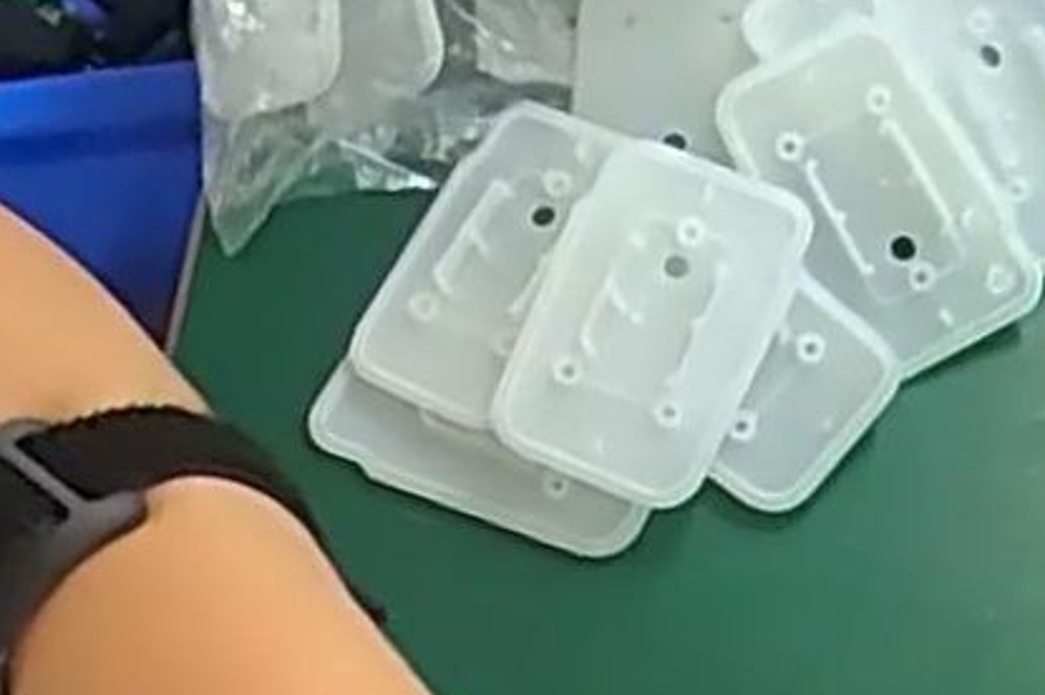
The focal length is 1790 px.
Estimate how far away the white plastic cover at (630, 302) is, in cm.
34.5
